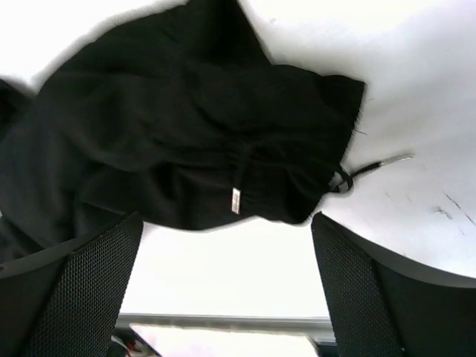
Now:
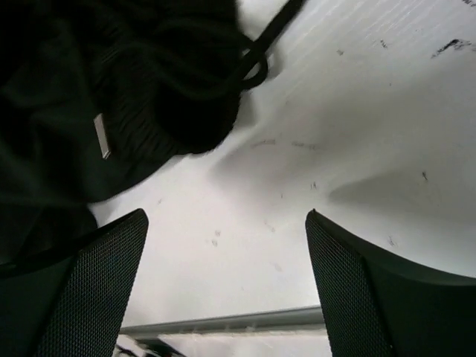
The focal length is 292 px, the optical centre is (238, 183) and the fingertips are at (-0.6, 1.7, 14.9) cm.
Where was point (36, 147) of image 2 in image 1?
[179, 192]
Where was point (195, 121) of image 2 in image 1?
[298, 202]
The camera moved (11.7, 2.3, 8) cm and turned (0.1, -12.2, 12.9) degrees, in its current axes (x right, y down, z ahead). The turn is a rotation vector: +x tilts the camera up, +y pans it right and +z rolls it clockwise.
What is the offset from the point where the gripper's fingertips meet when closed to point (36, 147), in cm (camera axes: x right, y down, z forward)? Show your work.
Same point in image 1: (179, 192)
Lens distortion: small
Without the rotation = (179, 192) rotated by (-0.1, 12.2, -12.9) degrees = (245, 198)
Shift in x = 245 - 36 = 209 px
Pixels from centre = 245 - 238 = 7 px
Depth = (focal length × move right - pixels from centre × move ahead) / shift = (292 × 11.7 - 7 × 8) / 209 = (3416.4 - 56) / 209 = 3360.4 / 209 = 16.1 cm
Right of the camera ≈ -11.3 cm
Down from the camera ≈ -2.0 cm
Offset = (right, down, depth) - fingertips = (-11.3, -2.0, 16.1) - (-0.6, 1.7, 14.9) = (-10.7, -3.7, 1.2) cm
Would closing now pinch that exact spot? no
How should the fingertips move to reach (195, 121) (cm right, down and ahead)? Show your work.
Same point in image 1: (298, 202)
Lens distortion: small
Without the rotation = (298, 202) rotated by (-0.1, 12.2, -12.9) degrees = (369, 182)
Shift in x = 369 - 195 = 174 px
Pixels from centre = 369 - 238 = 131 px
Depth = (focal length × move right - pixels from centre × move ahead) / shift = (292 × 11.7 - 131 × 8) / 174 = (3416.4 - 1048) / 174 = 2368.4 / 174 = 13.6 cm
Right of the camera = (x - centre x) × depth / focal length = (195 - 238) × 13.6 / 292 = -2.0 cm
Down from the camera = (y - centre y) × depth / focal length = (121 - 183) × 13.6 / 292 = -2.9 cm
Offset = (right, down, depth) - fingertips = (-2.0, -2.9, 13.6) - (-0.6, 1.7, 14.9) = (-1.4, -4.6, -1.3) cm
Would closing now pinch that exact spot? no
